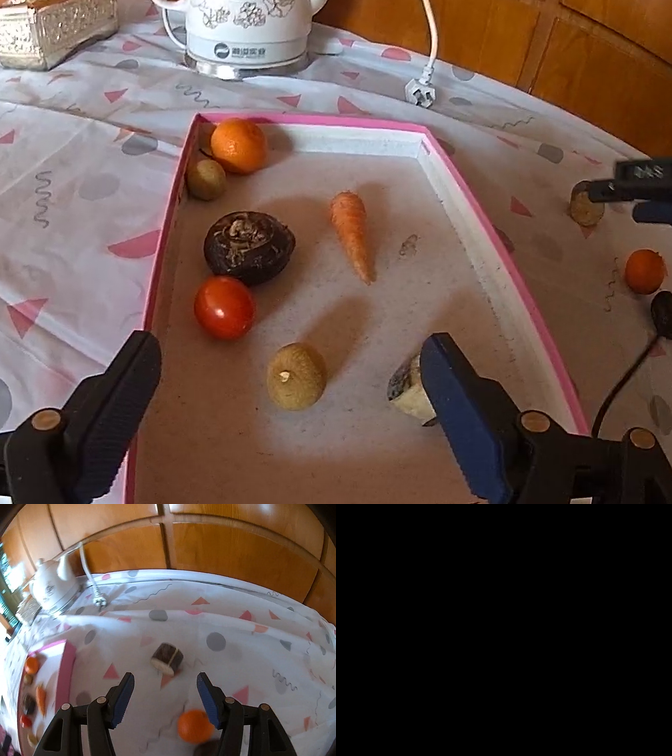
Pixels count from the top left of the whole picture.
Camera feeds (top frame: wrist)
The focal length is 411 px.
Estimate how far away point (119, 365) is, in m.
0.092
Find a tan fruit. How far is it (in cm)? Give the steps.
Location: (297, 375)
Opposite edges: (266, 376), (326, 376)
Apparent span = 326 - 266 = 60 px
Actual span ≈ 2.4 cm
Depth = focal length * actual span / apparent span = 411 * 2.4 / 60 = 16.4 cm
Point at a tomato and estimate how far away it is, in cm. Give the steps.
Location: (223, 306)
Opposite edges: (200, 284), (248, 332)
Apparent span = sqrt((248 - 200)^2 + (332 - 284)^2) = 68 px
Actual span ≈ 3.0 cm
Depth = focal length * actual span / apparent span = 411 * 3.0 / 68 = 18.1 cm
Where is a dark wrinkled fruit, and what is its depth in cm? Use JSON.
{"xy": [248, 246], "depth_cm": 20.3}
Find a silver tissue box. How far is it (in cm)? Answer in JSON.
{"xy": [52, 20], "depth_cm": 41.4}
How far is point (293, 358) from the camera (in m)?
0.159
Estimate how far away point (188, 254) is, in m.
0.226
